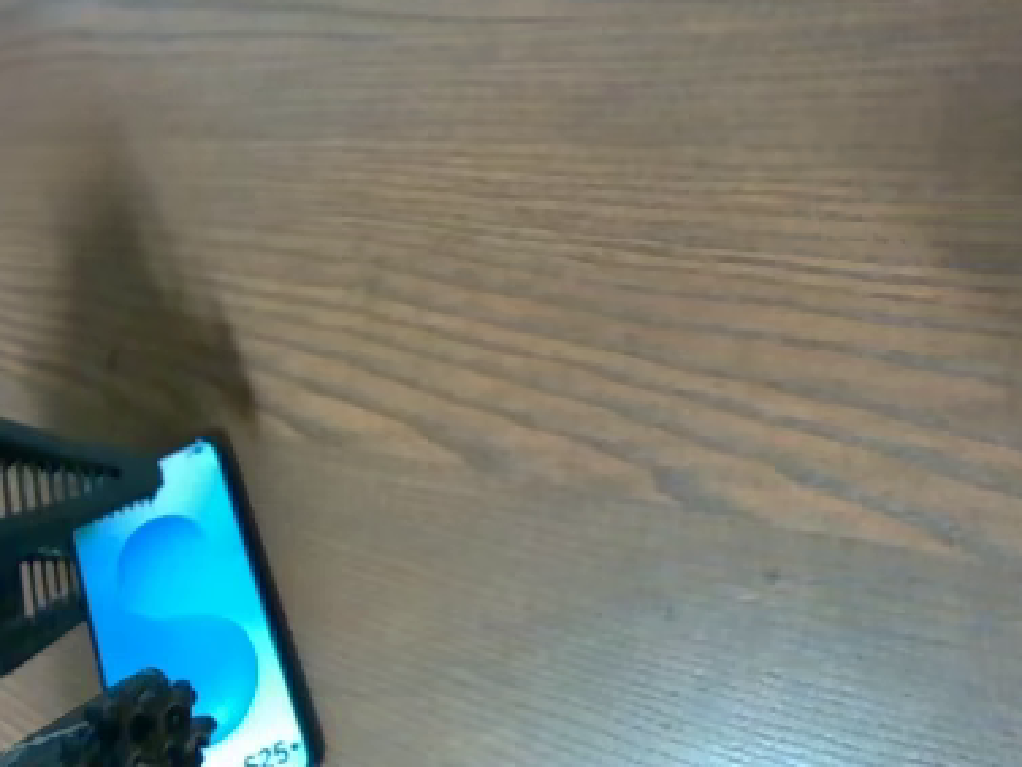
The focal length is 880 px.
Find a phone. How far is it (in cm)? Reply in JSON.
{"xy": [182, 605], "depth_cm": 36.0}
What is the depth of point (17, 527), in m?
0.308
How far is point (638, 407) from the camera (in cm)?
32.0
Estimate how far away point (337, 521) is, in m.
0.370
